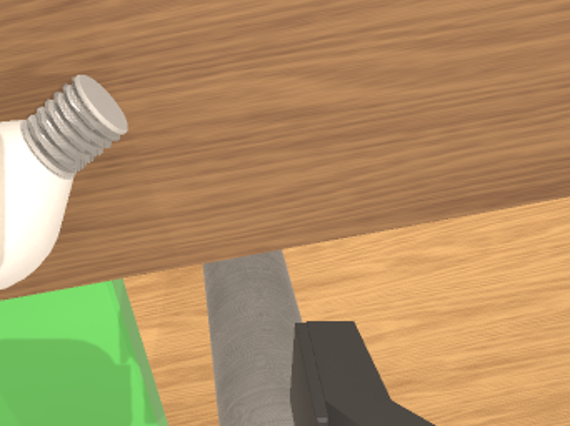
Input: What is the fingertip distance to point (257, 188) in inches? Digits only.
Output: 6.2
